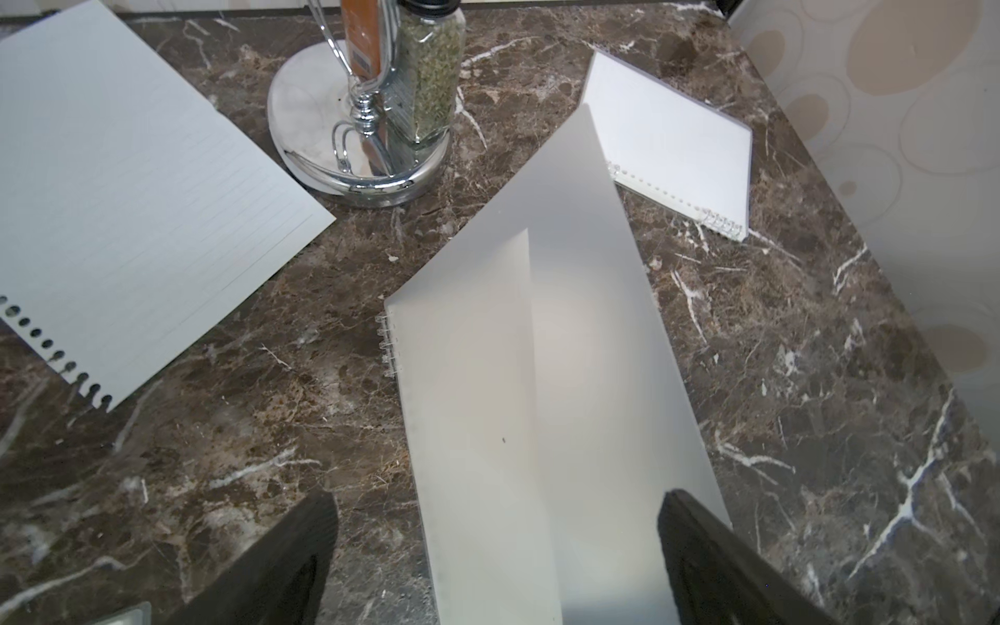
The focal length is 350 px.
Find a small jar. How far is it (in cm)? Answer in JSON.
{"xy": [422, 85], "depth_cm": 23.5}
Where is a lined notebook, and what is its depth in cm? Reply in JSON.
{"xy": [154, 217], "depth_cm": 24.2}
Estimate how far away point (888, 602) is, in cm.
29.5
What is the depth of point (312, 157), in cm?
26.1
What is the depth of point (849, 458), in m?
0.328
